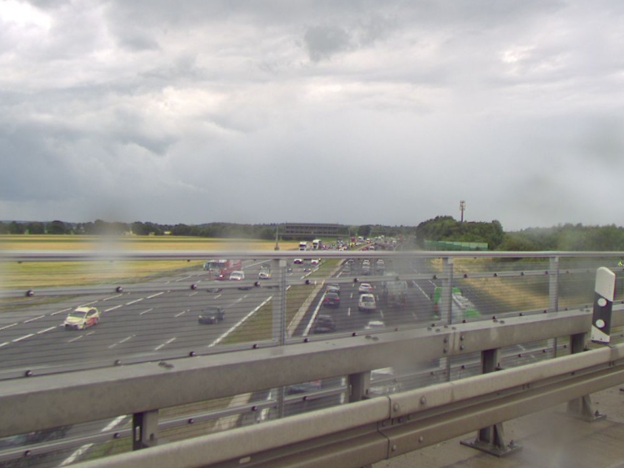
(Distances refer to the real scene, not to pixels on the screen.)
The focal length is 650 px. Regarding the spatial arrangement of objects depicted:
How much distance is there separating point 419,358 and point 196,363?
15.8m

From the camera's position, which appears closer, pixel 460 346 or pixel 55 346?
pixel 55 346

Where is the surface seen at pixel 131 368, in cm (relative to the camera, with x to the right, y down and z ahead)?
(-1062, 761, 3774)

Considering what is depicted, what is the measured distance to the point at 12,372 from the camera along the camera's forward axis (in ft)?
128

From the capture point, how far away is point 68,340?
49.9 m

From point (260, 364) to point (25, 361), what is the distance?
16.3 m

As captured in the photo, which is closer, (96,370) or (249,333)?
(96,370)

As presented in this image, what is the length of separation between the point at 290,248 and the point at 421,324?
159cm

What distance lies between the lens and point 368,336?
5479 centimetres

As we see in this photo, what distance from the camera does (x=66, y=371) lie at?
4012 centimetres

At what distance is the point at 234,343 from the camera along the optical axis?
4765 centimetres

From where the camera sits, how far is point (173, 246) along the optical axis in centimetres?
383

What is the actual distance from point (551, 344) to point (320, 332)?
162 ft

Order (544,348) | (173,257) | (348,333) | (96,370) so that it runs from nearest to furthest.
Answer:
(173,257) → (544,348) → (96,370) → (348,333)

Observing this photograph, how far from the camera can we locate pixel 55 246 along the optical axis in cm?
342

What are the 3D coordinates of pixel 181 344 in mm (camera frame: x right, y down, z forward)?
(-10377, 8387, 51061)

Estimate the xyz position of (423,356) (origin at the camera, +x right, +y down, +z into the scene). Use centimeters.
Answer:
(772, 822, 4607)

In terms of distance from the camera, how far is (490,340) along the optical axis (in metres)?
53.5

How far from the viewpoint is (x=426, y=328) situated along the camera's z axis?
567 cm

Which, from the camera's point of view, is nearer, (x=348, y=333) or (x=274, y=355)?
(x=274, y=355)

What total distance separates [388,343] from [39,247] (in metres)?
52.7

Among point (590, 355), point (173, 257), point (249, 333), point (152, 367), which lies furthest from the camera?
point (249, 333)

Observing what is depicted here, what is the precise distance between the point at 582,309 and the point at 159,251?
335 centimetres
